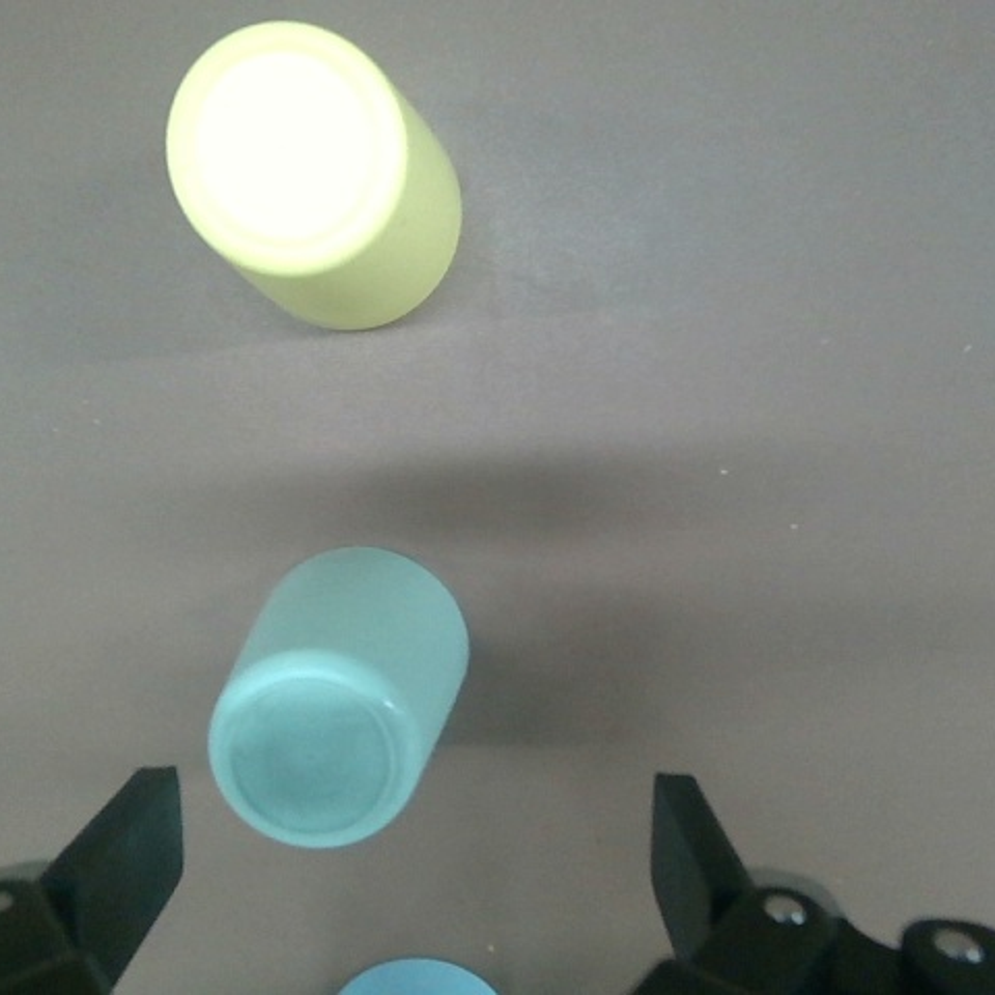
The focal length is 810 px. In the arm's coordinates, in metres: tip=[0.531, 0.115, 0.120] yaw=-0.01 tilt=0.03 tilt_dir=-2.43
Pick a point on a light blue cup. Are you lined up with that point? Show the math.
Light blue cup: at (336, 699)
Going straight down, the gripper lands at: (444, 668)
Gap right in the image ~ -0.024 m
Gap up in the image ~ 0.006 m (as if seen from straight overhead; perspective puts the point's pixel below the landing spot)
Image right, in the arm's axes = (cos(yaw), sin(yaw)) = (cos(-0.01), sin(-0.01)) = (1.000, -0.010)
Image up, in the arm's axes = (-sin(yaw), cos(yaw)) = (0.010, 1.000)
Move = gap right * image right + gap up * image up = -0.024 * (1.000, -0.010) + 0.006 * (0.010, 1.000) = (-0.024, 0.006) m
Goal = tip + move = (0.531, 0.115) + (-0.024, 0.006) = (0.507, 0.121) m
Length of the move = sqrt((-0.024)**2 + 0.006**2) = 0.025 m
Lined up (within 0.02 m)? 0.025 >= 0.02, so no
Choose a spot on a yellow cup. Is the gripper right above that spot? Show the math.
Yellow cup: at (309, 175)
Going straight down, the gripper lands at: (444, 668)
Gap right in the image ~ -0.026 m
Gap up in the image ~ 0.130 m
Image right, in the arm's axes = (cos(yaw), sin(yaw)) = (cos(-0.01), sin(-0.01)) = (1.000, -0.010)
Image up, in the arm's axes = (-sin(yaw), cos(yaw)) = (0.010, 1.000)
Move = gap right * image right + gap up * image up = -0.026 * (1.000, -0.010) + 0.130 * (0.010, 1.000) = (-0.025, 0.130) m
Goal = tip + move = (0.531, 0.115) + (-0.025, 0.130) = (0.506, 0.245) m
Length of the move = sqrt((-0.025)**2 + 0.130**2) = 0.132 m
Lined up (within 0.02 m)? 0.132 >= 0.02, so no
